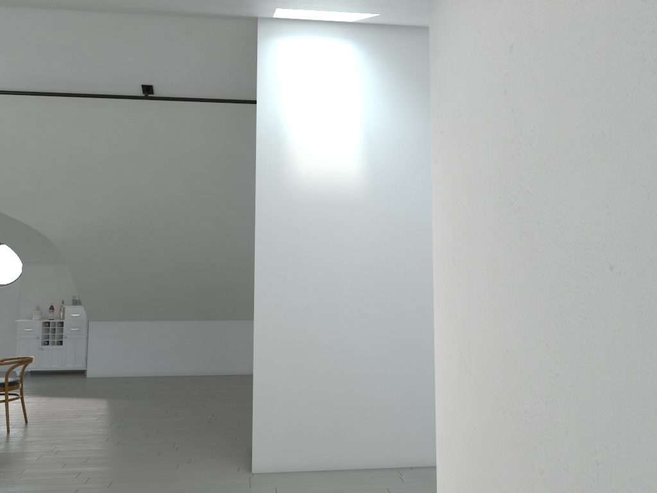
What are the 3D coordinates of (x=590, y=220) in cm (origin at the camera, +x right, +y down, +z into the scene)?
(49, -2, 107)

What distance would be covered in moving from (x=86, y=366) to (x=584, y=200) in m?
9.94

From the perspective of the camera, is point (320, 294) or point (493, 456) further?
point (320, 294)

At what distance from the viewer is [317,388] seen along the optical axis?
4.72 metres

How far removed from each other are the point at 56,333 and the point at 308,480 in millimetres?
6751

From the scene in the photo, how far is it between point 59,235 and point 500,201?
757 centimetres

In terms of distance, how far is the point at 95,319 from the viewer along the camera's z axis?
9359mm

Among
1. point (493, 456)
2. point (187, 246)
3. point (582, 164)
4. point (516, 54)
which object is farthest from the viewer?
point (187, 246)

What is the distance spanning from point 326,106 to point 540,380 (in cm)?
399

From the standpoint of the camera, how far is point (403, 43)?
5098 millimetres

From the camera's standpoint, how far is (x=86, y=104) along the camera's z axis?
6.27 m

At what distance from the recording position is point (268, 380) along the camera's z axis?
15.3 ft

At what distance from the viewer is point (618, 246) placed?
0.99 m

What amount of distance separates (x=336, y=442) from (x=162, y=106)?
13.3 ft

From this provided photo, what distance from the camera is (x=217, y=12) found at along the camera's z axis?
14.8 feet

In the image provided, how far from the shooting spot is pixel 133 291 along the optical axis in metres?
8.87

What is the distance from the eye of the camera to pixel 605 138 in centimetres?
103

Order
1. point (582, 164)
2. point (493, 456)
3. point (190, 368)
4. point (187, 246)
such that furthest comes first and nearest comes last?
point (190, 368)
point (187, 246)
point (493, 456)
point (582, 164)

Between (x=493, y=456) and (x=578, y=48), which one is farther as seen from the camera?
(x=493, y=456)

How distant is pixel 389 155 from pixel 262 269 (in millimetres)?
1483

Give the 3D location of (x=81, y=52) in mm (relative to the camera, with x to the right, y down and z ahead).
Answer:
(-2529, -1804, 5816)

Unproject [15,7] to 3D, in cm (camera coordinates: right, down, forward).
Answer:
(-298, -211, 542)

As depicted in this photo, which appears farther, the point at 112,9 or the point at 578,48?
the point at 112,9
